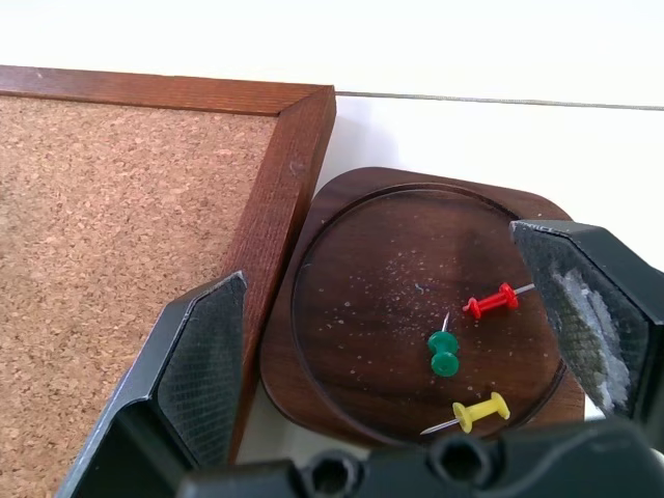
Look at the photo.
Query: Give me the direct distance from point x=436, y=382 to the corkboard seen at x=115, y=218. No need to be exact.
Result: 12cm.
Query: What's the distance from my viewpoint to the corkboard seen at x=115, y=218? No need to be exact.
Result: 15cm.
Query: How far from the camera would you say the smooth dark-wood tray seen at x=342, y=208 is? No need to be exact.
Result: 14cm.
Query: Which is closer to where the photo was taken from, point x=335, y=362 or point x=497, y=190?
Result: Point x=335, y=362.
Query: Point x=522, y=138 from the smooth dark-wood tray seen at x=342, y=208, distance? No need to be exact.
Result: 8cm.
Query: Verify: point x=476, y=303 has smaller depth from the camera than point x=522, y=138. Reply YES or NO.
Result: YES.
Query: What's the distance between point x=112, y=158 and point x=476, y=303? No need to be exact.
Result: 15cm.
